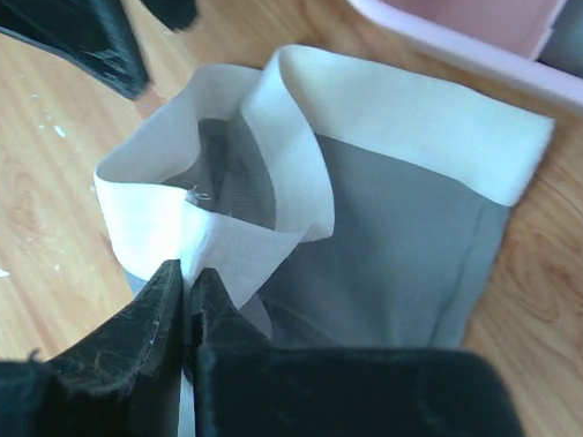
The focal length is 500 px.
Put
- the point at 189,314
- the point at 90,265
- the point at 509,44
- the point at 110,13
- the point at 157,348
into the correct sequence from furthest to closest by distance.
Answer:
the point at 90,265
the point at 509,44
the point at 110,13
the point at 189,314
the point at 157,348

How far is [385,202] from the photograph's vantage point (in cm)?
22.2

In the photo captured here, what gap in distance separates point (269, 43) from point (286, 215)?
0.264 feet

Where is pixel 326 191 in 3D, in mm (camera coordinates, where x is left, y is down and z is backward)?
(-14, -11, -212)

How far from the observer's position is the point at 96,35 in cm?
14.9

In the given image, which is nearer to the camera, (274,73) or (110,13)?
(110,13)

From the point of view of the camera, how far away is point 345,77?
21.3cm

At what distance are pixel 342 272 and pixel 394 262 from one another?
2.3cm

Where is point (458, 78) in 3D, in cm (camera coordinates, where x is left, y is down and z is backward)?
(-6.6, -5.6, -21.2)

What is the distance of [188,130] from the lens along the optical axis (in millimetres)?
195

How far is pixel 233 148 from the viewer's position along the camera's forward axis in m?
0.23

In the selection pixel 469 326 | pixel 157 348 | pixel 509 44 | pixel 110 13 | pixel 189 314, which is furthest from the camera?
pixel 469 326

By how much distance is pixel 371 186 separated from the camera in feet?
0.73

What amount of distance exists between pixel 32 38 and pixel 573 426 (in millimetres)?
253

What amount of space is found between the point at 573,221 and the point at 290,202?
109mm

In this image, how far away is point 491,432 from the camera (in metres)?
0.03

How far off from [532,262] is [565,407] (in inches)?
2.40

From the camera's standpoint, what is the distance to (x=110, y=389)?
45 mm

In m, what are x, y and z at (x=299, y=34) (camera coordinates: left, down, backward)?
(-0.003, -0.083, -0.224)

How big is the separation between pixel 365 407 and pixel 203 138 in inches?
7.68

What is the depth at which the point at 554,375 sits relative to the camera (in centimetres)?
21.9

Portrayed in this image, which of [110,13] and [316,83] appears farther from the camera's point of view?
[316,83]

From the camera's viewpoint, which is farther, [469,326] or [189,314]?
[469,326]
